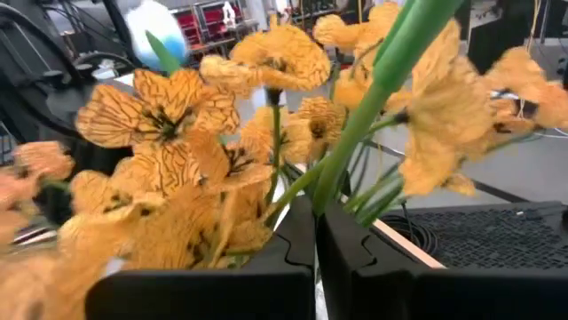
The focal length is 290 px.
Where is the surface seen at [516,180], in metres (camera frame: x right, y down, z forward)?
(1.386, 0.115, 1.710)

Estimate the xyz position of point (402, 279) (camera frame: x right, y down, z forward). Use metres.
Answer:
(0.017, 0.017, 0.041)

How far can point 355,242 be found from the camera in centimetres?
6.9

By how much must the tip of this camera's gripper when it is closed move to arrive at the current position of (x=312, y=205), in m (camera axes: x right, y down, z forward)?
(-0.002, -0.004, -0.014)

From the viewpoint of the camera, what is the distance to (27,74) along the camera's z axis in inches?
11.52

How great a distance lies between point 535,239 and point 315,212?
31.71 inches

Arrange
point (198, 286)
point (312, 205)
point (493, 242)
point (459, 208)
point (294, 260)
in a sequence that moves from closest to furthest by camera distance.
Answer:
point (198, 286) < point (294, 260) < point (312, 205) < point (493, 242) < point (459, 208)

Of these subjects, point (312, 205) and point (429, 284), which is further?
point (312, 205)

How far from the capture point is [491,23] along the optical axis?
7.678 feet

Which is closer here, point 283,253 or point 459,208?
point 283,253

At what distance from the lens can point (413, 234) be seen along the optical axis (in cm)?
72.2

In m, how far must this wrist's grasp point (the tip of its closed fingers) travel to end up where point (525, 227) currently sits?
0.815

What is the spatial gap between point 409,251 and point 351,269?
328 millimetres

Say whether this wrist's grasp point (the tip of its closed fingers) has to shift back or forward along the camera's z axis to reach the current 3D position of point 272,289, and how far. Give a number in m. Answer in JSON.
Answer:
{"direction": "back", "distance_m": 0.076}

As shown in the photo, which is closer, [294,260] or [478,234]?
[294,260]

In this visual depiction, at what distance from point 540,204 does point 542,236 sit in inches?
4.90

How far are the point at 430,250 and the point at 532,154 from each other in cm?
178.0

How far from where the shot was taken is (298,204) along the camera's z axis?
0.312ft

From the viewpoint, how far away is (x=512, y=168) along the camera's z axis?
1.805 m

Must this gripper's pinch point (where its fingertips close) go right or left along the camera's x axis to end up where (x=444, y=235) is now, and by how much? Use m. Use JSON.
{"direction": "right", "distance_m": 0.384}

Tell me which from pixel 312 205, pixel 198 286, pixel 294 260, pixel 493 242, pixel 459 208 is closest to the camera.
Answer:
pixel 198 286

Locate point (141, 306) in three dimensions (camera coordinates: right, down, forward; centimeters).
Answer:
(-1.8, 1.8, 3.4)

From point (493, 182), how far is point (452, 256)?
1396mm

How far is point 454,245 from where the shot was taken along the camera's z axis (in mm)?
681

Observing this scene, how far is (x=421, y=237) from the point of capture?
71.3 centimetres

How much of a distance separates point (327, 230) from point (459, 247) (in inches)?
29.19

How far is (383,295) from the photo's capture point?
46mm
